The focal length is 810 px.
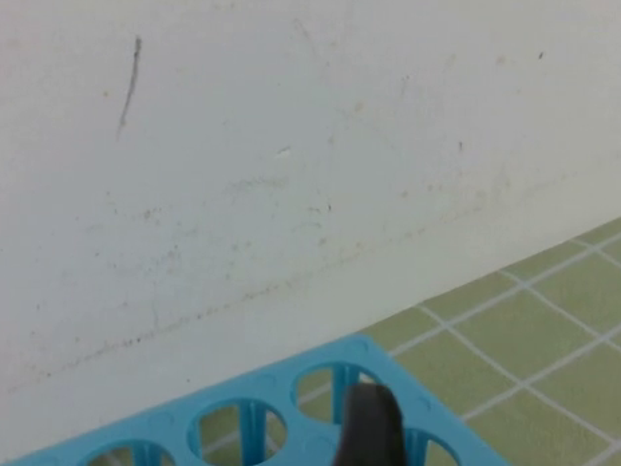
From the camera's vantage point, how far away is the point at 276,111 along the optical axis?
0.923 ft

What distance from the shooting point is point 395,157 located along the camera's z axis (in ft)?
1.069

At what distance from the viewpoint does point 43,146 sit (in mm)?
236

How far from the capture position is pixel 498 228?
38.5cm

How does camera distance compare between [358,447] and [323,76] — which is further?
[323,76]

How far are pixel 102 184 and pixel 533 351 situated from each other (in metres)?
0.188

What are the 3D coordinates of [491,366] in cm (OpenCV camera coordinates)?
(7.2, 5.3, 32.7)

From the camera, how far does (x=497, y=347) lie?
1.115 ft

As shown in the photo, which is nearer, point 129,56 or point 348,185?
point 129,56

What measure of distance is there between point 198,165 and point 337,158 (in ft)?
0.197

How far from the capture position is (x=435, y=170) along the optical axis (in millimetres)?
343

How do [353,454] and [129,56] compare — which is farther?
[129,56]

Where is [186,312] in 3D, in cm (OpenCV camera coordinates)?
(-4.5, 2.9, 29.5)

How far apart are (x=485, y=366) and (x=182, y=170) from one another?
146 millimetres

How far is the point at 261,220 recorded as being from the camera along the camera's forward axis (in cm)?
29.9

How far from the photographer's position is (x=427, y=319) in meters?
0.359

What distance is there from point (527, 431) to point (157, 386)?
0.442ft

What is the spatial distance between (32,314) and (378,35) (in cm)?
15.2

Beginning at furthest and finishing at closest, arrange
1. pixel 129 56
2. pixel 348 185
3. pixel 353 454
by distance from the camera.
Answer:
pixel 348 185
pixel 129 56
pixel 353 454

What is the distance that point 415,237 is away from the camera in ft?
1.160

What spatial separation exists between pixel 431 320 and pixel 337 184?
8.4 centimetres

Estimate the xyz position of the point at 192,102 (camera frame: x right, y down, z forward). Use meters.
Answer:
(-0.038, -0.042, 0.260)

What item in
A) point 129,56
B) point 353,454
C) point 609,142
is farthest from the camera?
point 609,142
